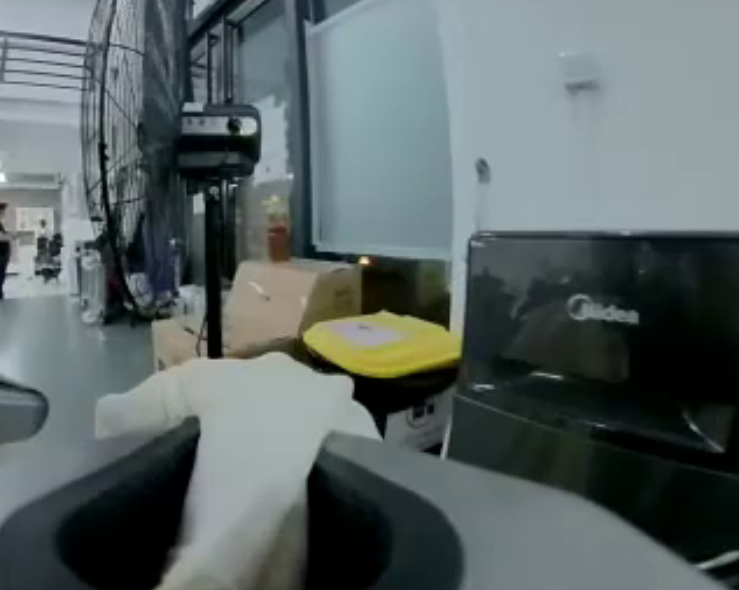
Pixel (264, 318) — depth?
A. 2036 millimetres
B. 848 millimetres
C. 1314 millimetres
C. 1314 millimetres
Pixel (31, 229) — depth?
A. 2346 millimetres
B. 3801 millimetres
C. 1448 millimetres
B. 3801 millimetres
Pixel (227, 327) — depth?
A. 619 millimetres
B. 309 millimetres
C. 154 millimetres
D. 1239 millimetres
D. 1239 millimetres
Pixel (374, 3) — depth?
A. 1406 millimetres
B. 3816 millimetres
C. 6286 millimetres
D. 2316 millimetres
A. 1406 millimetres
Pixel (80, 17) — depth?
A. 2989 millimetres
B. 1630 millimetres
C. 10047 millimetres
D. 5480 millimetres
A. 2989 millimetres
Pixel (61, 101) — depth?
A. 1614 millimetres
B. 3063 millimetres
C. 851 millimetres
B. 3063 millimetres
